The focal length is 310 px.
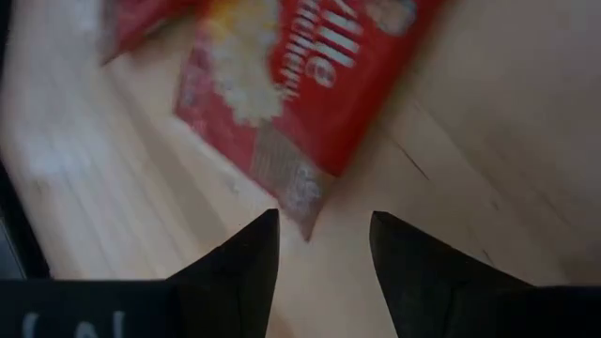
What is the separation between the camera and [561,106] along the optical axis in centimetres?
8.0

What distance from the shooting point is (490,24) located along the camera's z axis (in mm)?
85

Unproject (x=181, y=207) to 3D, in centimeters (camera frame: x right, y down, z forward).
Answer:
(-7.0, 2.1, 17.6)

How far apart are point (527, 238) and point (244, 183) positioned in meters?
0.111

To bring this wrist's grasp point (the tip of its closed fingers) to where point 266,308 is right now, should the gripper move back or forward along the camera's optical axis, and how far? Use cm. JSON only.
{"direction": "back", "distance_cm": 2.7}

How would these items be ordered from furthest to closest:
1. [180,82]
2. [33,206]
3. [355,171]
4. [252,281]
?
[33,206], [180,82], [355,171], [252,281]

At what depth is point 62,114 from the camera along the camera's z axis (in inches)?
9.68

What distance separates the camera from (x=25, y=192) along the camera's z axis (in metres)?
0.324

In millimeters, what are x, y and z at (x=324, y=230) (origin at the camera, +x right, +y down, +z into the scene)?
(9, 24, 126)

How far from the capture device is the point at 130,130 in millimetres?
194

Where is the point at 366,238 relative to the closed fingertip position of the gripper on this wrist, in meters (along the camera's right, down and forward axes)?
(0.014, 0.006, 0.006)

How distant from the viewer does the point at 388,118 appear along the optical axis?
0.344ft

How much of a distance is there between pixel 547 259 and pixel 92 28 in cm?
26.9

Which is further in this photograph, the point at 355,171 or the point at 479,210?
the point at 355,171

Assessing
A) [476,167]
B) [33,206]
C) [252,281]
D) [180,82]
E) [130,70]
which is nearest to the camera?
[252,281]

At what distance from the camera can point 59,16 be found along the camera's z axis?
22.3cm

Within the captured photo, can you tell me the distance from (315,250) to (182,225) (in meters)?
0.091

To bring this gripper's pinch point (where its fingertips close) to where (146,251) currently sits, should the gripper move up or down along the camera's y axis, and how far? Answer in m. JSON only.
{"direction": "down", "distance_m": 0.035}

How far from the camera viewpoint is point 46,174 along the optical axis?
0.284 metres

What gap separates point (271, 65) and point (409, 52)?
51 millimetres

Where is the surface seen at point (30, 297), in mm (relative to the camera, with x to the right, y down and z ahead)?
(-31, 14, 34)

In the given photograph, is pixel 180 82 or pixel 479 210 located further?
pixel 180 82

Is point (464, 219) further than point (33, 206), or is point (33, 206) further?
point (33, 206)

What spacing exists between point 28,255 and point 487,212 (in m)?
0.428

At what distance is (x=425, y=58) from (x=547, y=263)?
0.070 m

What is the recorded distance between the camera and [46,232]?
30.7cm

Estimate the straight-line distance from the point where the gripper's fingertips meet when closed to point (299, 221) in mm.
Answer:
19
